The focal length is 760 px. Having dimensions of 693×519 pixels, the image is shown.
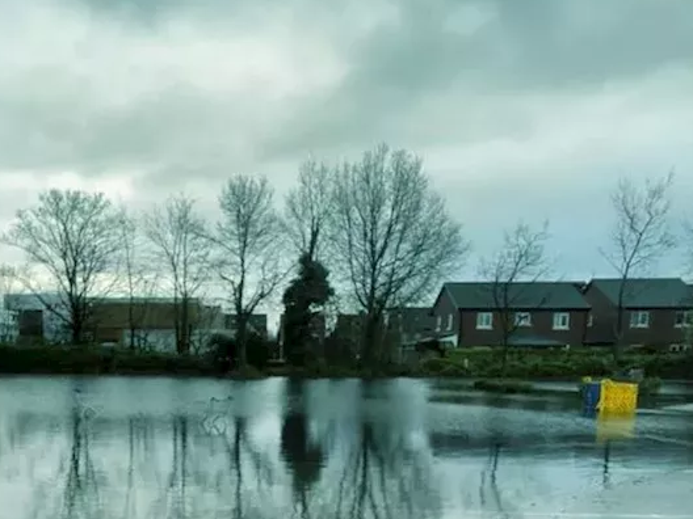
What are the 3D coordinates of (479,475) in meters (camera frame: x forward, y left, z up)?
(12.85, -1.97, -3.43)

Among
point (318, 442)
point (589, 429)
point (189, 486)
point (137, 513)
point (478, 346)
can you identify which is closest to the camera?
point (137, 513)

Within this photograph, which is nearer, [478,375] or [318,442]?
[318,442]

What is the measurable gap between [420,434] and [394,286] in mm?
27859

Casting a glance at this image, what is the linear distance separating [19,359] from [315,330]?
1720 centimetres

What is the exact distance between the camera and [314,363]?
4348 cm

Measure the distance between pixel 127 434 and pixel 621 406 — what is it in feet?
45.6

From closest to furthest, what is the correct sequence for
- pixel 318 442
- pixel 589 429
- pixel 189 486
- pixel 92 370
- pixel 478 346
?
1. pixel 189 486
2. pixel 318 442
3. pixel 589 429
4. pixel 92 370
5. pixel 478 346

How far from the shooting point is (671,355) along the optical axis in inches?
1819

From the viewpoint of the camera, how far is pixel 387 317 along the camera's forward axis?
152 ft

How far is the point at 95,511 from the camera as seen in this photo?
29.4 ft

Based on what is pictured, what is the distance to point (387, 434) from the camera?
17486 mm

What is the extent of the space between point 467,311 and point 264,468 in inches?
2131

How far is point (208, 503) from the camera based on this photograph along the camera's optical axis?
972 centimetres

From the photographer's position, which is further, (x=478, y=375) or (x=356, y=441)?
(x=478, y=375)

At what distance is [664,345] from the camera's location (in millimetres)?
63867

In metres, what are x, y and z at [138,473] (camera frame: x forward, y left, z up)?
(11.58, 3.30, -3.41)

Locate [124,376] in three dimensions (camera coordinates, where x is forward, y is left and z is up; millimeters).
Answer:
(37999, 11619, -6157)

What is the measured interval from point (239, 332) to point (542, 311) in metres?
33.0

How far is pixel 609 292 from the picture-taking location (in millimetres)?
70292

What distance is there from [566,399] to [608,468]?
15381 mm

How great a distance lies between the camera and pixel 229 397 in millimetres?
27135

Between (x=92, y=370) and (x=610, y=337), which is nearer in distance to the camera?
(x=92, y=370)
